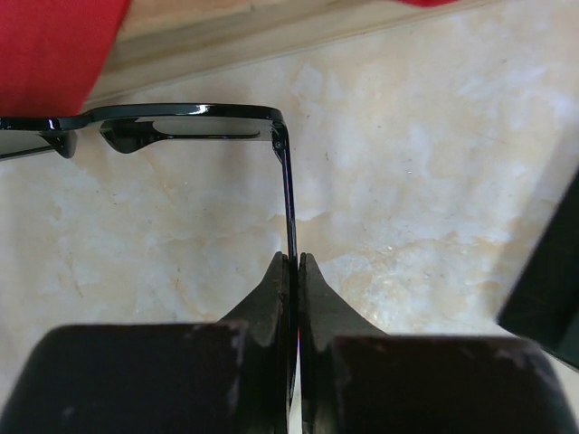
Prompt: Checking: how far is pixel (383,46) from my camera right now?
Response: 18.2 centimetres

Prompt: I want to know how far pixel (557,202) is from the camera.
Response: 19.7 centimetres

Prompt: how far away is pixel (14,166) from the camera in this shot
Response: 16.4 centimetres

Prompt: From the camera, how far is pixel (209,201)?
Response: 17.5 centimetres

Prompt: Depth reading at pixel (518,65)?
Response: 19.1 centimetres

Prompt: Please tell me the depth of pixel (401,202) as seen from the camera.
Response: 18.6 centimetres

